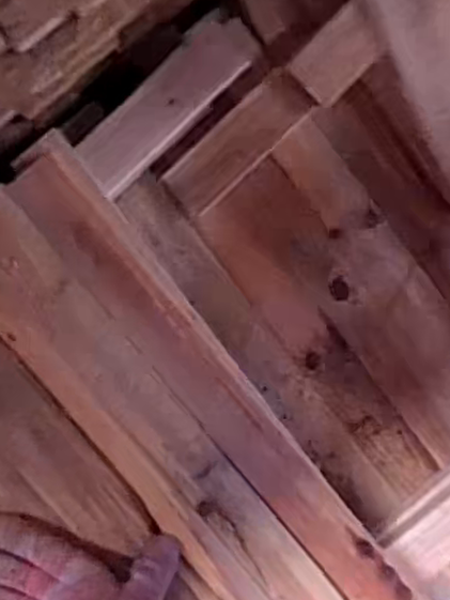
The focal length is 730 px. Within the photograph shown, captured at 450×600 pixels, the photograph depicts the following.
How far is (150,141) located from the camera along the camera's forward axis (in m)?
0.537

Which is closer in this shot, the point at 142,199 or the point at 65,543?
the point at 65,543

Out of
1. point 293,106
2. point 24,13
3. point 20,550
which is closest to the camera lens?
point 24,13

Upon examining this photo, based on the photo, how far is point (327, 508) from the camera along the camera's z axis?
1.712ft

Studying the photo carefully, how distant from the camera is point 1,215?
1.634 ft

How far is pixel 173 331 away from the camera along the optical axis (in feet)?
1.691

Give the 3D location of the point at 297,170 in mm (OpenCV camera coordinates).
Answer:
(55, -99, 567)

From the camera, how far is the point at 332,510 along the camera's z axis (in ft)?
1.710

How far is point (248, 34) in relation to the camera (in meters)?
0.557

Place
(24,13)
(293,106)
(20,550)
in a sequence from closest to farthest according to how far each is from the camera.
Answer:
(24,13)
(20,550)
(293,106)

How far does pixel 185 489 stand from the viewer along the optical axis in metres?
0.518

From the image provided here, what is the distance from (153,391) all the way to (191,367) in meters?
0.032

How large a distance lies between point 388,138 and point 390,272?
10.2 cm

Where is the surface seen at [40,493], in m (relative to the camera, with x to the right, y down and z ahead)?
(-0.131, 0.137, 0.512)

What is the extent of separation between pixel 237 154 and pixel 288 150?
3.9 centimetres

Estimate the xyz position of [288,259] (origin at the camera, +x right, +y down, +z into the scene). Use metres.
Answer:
(0.049, -0.032, 0.577)

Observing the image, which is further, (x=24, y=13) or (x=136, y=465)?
(x=136, y=465)

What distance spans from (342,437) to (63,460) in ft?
0.723

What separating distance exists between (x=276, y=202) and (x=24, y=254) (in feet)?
0.641

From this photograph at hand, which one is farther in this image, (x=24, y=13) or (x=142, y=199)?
(x=142, y=199)

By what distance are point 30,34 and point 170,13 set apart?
0.166 meters

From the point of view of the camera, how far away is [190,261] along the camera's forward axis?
1.868ft

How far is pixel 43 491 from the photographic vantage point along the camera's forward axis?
512mm
